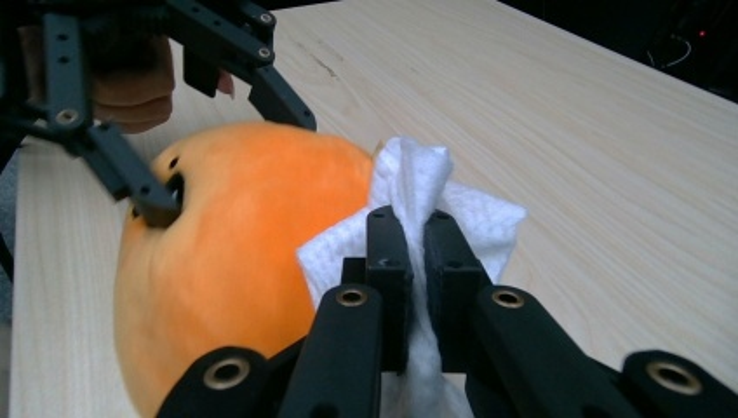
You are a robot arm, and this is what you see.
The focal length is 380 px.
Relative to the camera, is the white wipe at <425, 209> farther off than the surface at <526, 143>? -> nope
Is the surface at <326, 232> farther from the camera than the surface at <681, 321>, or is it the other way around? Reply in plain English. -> I think the surface at <681, 321>.
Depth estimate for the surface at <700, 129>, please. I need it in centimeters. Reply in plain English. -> The surface at <700, 129> sits about 34.5 cm away.
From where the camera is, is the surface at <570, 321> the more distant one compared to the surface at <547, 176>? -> nope
